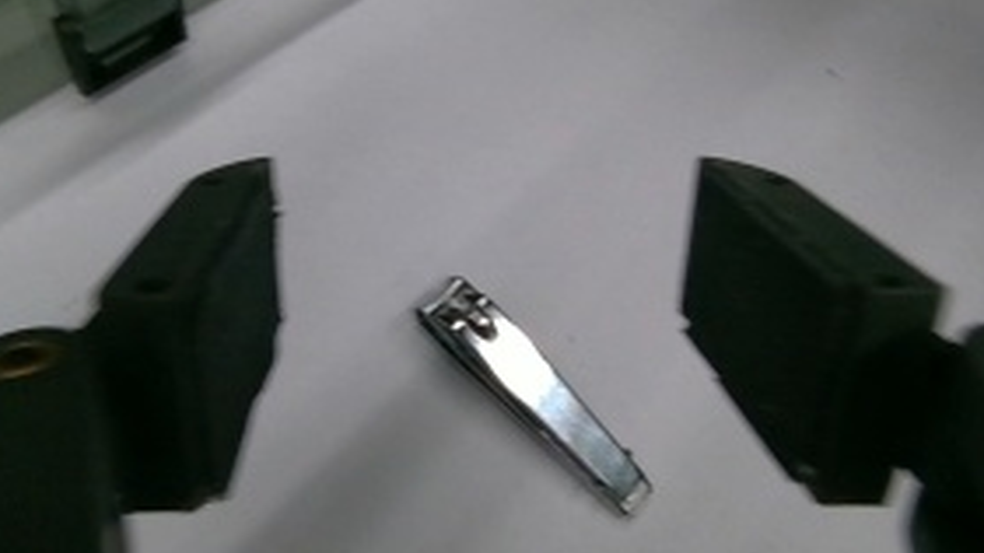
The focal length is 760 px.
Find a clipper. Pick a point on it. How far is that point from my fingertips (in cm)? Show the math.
Where the fingertips would meet: pixel (505, 230), depth ≈ 11.2 cm
Clipper: pixel (537, 393), depth ≈ 15.0 cm
Ahead = object depth − fingertip depth = 15.0 − 11.2 = 3.8 cm
Right of the fingertips ≈ 1.0 cm
Down from the fingertips ≈ 3.3 cm
Distance = √(ahead² + right² + down²) = √(3.8² + 1.0² + 3.3²) = 5.1 cm
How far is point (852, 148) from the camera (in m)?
0.203
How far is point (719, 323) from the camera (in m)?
0.093
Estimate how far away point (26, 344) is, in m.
0.071
